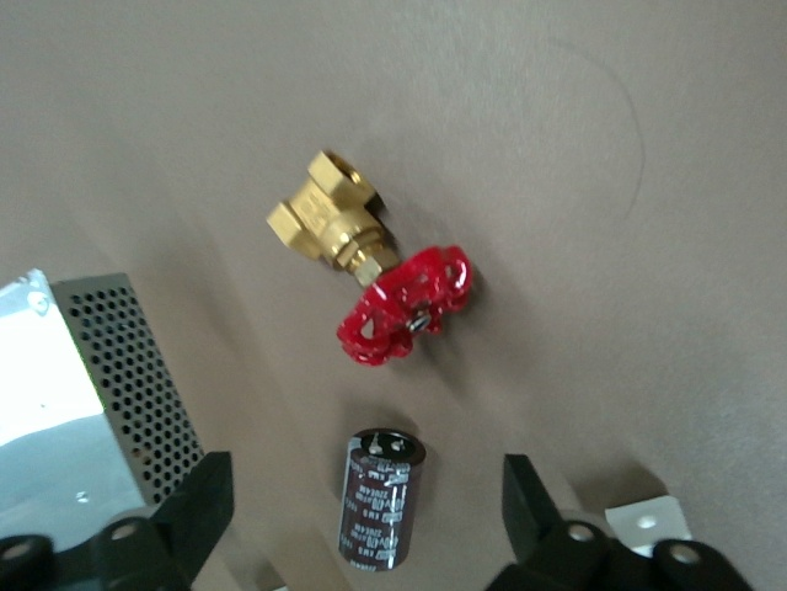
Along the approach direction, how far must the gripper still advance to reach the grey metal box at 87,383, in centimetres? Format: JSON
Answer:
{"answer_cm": 2.9}
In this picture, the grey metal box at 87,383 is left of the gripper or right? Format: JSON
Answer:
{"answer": "left"}
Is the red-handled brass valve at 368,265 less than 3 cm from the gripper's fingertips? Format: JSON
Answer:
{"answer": false}
